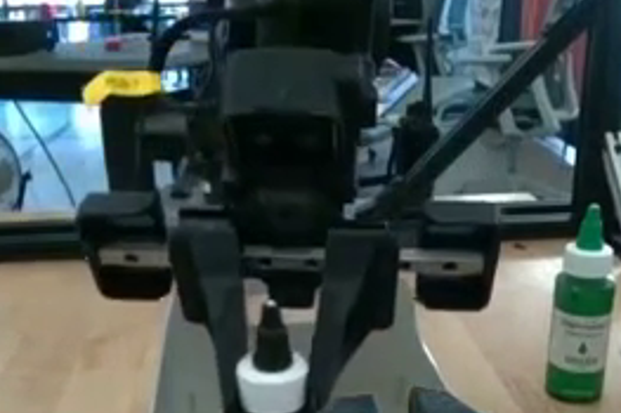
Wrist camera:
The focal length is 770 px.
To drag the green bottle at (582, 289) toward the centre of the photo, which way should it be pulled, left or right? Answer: left
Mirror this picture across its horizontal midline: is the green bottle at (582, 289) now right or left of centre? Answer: right
